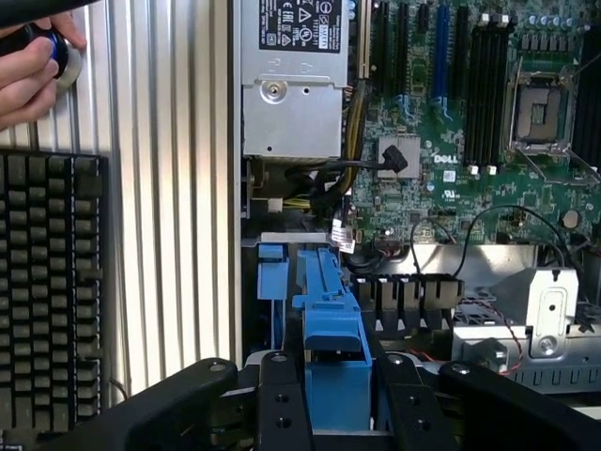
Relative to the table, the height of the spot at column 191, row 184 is 0 centimeters.
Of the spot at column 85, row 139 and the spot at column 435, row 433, the spot at column 85, row 139 is lower.
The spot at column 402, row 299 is 9 centimeters above the table.
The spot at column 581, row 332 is 10 centimeters above the table.
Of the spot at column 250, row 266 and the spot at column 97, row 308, the spot at column 97, row 308 is lower.
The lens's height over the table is 41 centimeters.
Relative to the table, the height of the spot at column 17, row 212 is 4 centimeters.
